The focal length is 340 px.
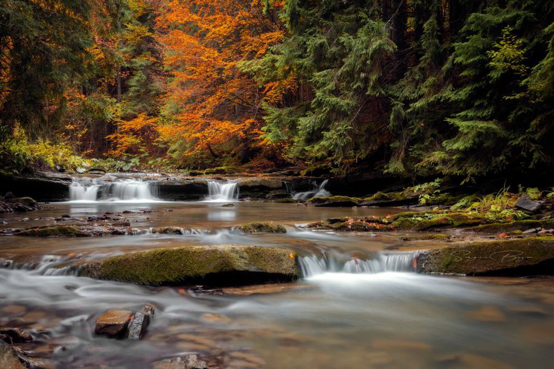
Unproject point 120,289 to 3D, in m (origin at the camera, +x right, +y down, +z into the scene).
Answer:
(-1.85, 1.25, 4.03)

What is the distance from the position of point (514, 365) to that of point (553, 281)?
7.81 feet

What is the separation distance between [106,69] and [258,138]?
33.6ft

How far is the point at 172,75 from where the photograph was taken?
28359mm

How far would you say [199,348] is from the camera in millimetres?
2775

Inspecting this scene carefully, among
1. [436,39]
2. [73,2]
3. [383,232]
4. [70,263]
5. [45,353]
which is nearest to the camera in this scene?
[45,353]

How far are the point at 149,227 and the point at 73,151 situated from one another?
18050 millimetres

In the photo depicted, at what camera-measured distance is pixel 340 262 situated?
5.30 m

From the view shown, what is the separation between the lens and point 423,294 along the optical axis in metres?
4.32

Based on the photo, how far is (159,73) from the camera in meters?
29.2

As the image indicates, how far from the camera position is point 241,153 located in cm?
2148

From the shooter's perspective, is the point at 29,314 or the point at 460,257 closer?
the point at 29,314

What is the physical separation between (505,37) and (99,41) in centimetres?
1187

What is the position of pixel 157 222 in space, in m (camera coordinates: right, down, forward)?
(-3.04, 0.96, 8.67)

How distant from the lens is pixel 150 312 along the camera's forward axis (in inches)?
132

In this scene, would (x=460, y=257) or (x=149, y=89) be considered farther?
(x=149, y=89)

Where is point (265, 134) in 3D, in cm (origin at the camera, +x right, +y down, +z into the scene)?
(-47, -208, 1420)

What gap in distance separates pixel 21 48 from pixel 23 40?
0.68 feet

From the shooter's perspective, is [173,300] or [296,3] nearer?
[173,300]

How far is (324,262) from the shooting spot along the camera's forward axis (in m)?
5.27

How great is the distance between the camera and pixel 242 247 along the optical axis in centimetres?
450

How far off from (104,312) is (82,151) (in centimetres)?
3034

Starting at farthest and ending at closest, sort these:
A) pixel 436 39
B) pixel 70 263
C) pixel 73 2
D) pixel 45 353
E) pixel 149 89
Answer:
pixel 149 89
pixel 436 39
pixel 73 2
pixel 70 263
pixel 45 353
